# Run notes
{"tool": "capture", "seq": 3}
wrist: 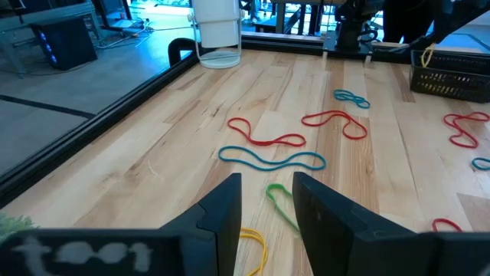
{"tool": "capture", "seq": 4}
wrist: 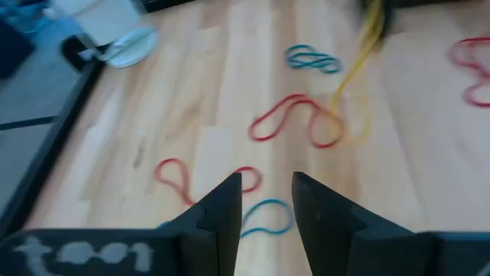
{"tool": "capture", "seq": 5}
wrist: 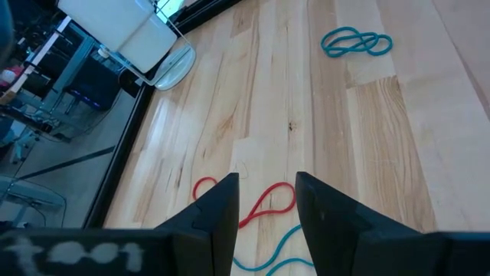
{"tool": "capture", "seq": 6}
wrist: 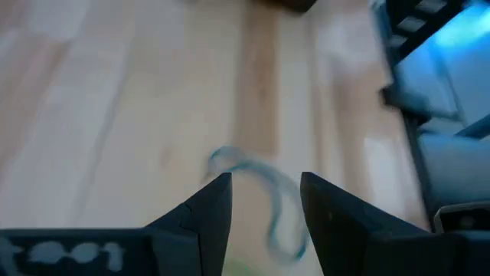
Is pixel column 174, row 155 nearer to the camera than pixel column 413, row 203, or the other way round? pixel column 174, row 155
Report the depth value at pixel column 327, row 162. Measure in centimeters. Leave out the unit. 22
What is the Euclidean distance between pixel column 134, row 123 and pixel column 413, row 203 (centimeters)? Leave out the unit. 25
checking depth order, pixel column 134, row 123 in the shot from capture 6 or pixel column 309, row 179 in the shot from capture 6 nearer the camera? pixel column 309, row 179 in the shot from capture 6
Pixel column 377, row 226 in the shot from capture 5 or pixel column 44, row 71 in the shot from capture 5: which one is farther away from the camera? pixel column 44, row 71 in the shot from capture 5
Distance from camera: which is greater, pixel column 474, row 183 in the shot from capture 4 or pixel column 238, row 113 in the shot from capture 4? pixel column 238, row 113 in the shot from capture 4
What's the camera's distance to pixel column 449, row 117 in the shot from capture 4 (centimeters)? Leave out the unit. 24
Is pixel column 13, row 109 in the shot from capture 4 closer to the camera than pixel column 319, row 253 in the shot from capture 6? no
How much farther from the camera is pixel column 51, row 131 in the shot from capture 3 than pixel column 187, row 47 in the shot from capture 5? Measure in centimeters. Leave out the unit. 137
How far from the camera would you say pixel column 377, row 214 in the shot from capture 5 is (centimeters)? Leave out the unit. 7
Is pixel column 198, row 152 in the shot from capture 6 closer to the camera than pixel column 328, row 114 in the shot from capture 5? yes
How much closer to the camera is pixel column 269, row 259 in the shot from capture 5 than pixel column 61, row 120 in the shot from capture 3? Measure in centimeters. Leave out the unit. 176
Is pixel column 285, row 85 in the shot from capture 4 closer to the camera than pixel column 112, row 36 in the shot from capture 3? yes
